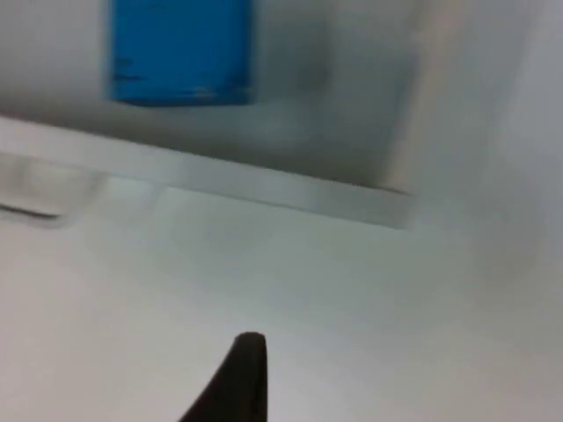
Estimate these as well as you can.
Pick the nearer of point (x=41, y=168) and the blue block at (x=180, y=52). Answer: The blue block at (x=180, y=52)
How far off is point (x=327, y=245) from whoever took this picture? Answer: 255 mm
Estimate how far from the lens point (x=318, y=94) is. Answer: 256 mm
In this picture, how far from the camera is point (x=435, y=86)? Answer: 257 mm
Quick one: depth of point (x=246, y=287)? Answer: 254 mm
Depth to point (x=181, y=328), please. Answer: 252 mm
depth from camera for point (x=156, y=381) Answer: 252 mm
